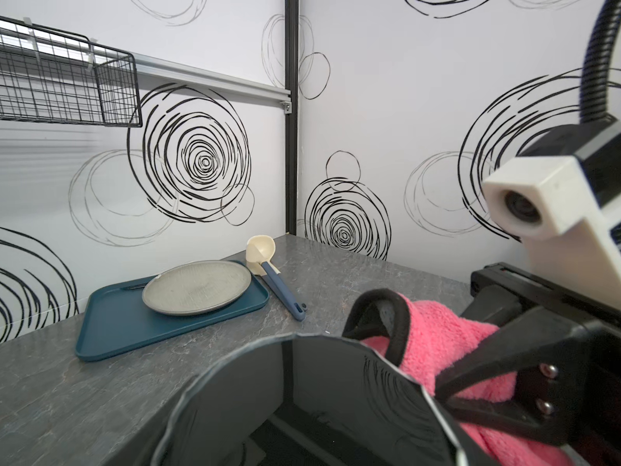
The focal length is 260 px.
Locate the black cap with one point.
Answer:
[295, 404]

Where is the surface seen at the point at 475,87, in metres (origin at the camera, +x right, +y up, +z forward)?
(0.351, 0.291, 0.572)

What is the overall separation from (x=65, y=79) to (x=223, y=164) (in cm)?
33.7

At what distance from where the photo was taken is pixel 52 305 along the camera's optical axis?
0.464 m

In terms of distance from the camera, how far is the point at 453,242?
0.663 metres

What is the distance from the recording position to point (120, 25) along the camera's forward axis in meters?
0.469

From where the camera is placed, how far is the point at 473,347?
0.139 meters

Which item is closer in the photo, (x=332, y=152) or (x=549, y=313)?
(x=549, y=313)

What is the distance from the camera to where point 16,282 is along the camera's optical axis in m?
0.425

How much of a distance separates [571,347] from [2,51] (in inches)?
26.16

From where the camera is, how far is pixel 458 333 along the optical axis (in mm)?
138

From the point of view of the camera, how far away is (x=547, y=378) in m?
0.132

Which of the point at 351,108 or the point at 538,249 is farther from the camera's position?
the point at 351,108

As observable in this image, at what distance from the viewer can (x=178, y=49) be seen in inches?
21.89

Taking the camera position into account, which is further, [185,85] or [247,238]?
[247,238]

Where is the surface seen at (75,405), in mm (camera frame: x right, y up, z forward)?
(-285, -195, 302)

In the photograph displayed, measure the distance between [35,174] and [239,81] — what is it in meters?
0.452

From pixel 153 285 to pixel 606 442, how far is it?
1.969 feet
